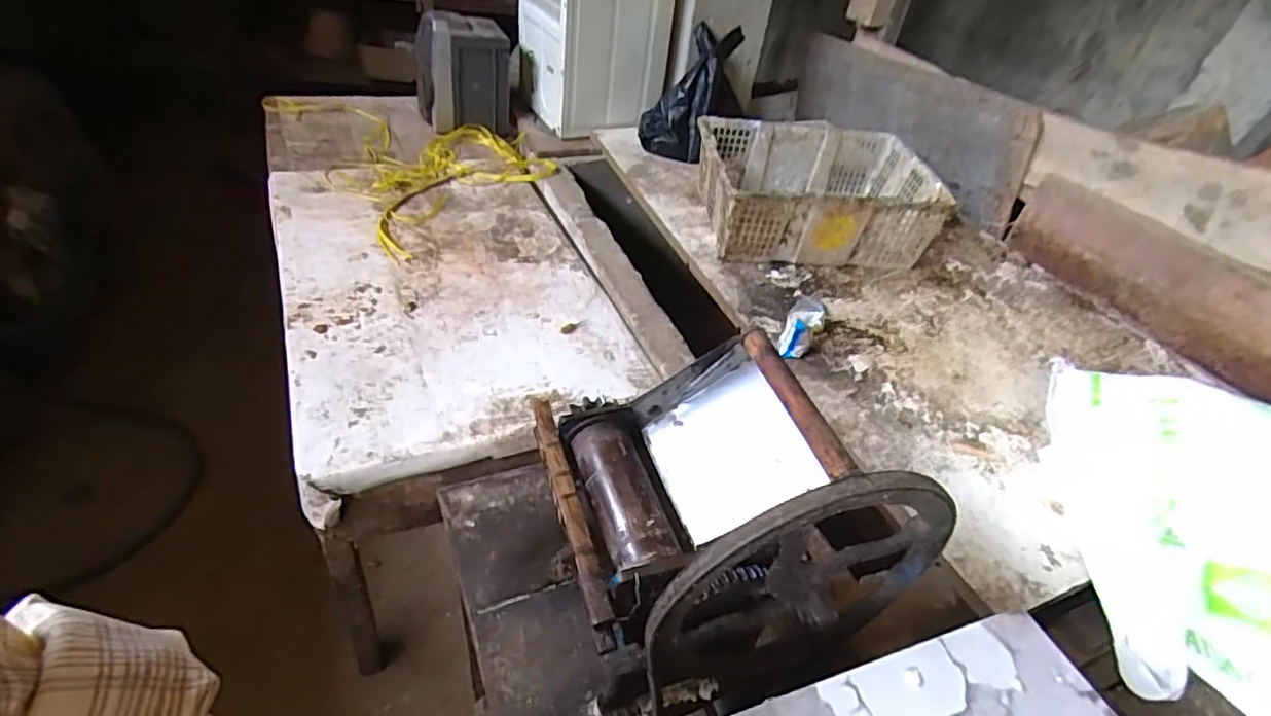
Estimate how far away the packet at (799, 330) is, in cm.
106.2
